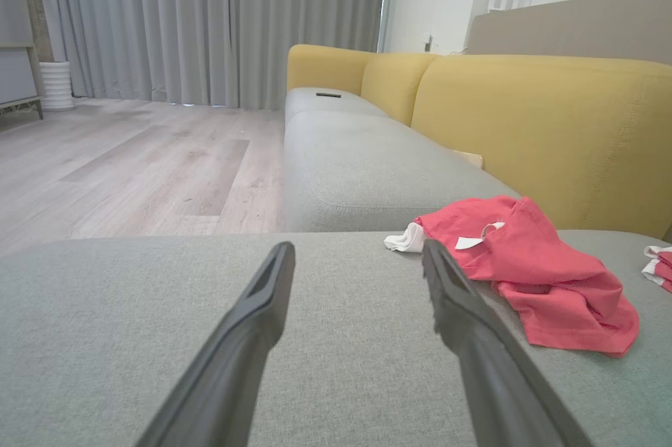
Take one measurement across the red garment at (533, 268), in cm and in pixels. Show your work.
Actual size ≈ 22.2 cm
Endpoints: (467, 199), (618, 357)
Size in the image = √((618 − 467)² + (357 − 199)²) = 219 px
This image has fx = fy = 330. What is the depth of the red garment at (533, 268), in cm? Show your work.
Depth = focal length × actual size ÷ size in the image = 330 × 22.2 ÷ 219 = 33.5 cm
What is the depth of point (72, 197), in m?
1.24
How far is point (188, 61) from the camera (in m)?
3.17
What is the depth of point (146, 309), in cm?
28.4
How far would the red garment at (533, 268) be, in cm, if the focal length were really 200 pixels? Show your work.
Depth = focal length × actual size ÷ size in the image = 200 × 22.2 ÷ 219 = 20.3 cm
